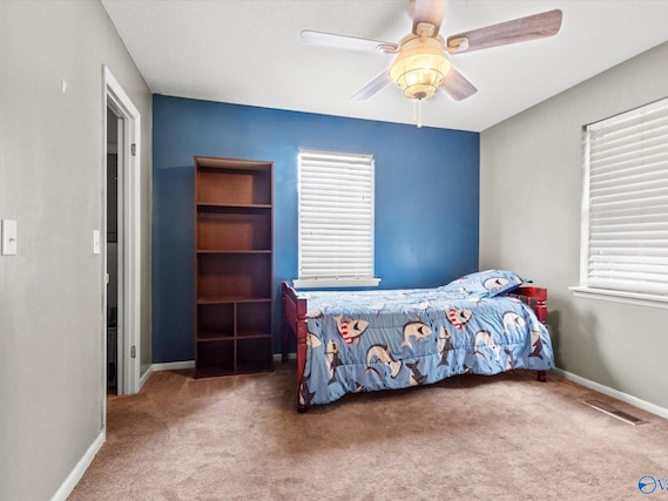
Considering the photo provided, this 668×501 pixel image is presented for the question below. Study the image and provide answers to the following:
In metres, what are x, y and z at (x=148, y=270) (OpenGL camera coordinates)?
(-1.68, -0.18, -3.01)

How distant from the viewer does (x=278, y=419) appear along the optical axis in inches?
86.6

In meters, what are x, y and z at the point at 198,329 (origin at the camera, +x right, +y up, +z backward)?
(-1.29, -0.75, -3.16)

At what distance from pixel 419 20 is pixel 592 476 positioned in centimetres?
247

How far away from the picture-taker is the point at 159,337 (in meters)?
3.12

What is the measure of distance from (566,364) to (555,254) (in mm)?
998

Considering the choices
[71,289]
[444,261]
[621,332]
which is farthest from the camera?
[444,261]

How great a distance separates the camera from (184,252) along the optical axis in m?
3.18

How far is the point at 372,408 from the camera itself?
93.1 inches

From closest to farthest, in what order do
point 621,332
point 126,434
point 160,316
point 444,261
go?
point 126,434 → point 621,332 → point 160,316 → point 444,261

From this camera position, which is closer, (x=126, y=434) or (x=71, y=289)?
(x=71, y=289)

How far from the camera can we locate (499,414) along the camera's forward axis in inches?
89.9

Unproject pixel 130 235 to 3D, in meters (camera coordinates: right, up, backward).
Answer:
(-1.57, 0.12, -2.57)

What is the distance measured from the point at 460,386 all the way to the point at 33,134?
3.10 m

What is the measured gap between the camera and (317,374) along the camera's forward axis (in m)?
2.27

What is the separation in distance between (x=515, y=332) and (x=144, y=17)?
351 cm

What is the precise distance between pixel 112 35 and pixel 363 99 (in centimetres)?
169

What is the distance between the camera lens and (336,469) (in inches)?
66.8

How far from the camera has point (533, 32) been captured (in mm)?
1677

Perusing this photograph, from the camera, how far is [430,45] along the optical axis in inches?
70.3

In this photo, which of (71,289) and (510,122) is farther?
(510,122)

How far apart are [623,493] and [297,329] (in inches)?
73.2

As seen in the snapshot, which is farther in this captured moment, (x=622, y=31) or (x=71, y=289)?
(x=622, y=31)
